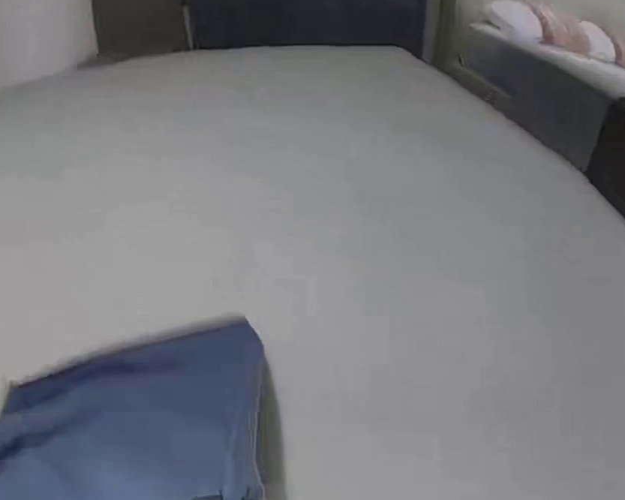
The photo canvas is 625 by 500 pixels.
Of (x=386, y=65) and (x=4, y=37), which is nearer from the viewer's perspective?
(x=386, y=65)

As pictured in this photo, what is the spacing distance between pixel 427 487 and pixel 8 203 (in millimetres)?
498

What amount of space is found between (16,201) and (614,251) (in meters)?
0.669

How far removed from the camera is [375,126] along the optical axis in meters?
0.592

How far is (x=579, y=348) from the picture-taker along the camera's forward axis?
288 mm

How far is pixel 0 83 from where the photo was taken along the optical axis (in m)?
2.040

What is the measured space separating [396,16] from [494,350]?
272.5 centimetres

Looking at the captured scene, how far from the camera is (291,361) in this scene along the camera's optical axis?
26.1 cm

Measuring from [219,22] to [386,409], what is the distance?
2.590m

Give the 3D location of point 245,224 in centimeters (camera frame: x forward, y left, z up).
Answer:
(37.8, 5.9, 2.3)

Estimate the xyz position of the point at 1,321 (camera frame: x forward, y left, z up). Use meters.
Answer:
(0.267, 0.240, -0.048)

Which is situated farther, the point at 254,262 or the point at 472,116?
the point at 472,116

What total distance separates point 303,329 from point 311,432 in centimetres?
7.8

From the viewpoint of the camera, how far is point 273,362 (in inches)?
10.19

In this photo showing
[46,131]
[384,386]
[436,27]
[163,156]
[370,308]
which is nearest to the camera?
[384,386]

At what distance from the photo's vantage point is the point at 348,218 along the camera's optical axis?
394 mm

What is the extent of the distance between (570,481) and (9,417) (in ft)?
1.067

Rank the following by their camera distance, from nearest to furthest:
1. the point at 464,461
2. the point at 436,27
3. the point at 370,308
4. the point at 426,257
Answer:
the point at 464,461
the point at 370,308
the point at 426,257
the point at 436,27

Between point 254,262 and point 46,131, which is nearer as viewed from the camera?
point 254,262

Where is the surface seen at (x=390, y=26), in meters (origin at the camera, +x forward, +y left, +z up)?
(2.511, -0.530, 1.427)

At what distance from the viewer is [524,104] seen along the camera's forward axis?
185.0 centimetres

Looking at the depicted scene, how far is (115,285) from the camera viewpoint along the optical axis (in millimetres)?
306

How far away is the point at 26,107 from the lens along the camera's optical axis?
28.15 inches
